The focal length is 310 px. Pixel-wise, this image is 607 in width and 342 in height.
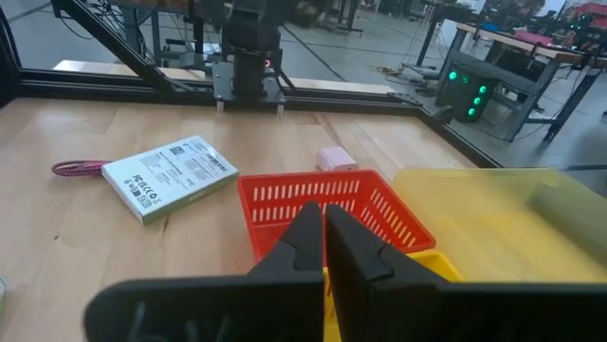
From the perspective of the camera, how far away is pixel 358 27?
4591mm

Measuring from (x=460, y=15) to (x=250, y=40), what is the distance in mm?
3854

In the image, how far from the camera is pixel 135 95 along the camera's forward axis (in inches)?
19.78

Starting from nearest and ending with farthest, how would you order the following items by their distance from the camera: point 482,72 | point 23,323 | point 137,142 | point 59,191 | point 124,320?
1. point 124,320
2. point 23,323
3. point 59,191
4. point 137,142
5. point 482,72

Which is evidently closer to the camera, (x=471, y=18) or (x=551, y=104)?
(x=551, y=104)

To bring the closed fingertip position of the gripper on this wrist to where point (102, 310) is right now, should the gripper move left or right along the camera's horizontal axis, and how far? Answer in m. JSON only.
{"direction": "left", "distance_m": 0.033}

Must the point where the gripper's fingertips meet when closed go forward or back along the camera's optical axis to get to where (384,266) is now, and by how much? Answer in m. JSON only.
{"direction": "back", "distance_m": 0.044}

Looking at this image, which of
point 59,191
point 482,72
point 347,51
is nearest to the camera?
point 59,191

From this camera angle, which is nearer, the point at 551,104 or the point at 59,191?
the point at 59,191

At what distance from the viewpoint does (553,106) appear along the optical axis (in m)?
3.062

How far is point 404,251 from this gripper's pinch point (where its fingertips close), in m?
0.167

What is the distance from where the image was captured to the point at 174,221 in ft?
1.005

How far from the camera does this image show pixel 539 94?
272.2cm

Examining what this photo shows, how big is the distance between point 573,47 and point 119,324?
150.05 inches

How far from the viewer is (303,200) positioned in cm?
32.5

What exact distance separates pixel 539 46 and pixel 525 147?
89.5 cm

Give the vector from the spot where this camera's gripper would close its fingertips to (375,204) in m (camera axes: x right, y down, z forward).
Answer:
(0.066, 0.018, 0.220)

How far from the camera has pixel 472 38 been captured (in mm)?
3475

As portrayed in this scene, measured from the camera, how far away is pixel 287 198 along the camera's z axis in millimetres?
317

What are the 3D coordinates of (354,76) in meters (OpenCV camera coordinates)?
(0.557, -1.026, 3.371)

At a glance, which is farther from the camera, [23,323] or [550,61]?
[550,61]

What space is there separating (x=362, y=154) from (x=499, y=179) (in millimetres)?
190

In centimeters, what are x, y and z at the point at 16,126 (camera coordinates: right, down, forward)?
(-36.9, -5.6, 39.4)

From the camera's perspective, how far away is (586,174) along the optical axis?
2.578m

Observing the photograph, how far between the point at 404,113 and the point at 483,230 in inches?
13.95

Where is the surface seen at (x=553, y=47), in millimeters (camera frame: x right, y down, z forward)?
(2181, -1076, 2668)

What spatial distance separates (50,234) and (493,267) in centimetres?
43.4
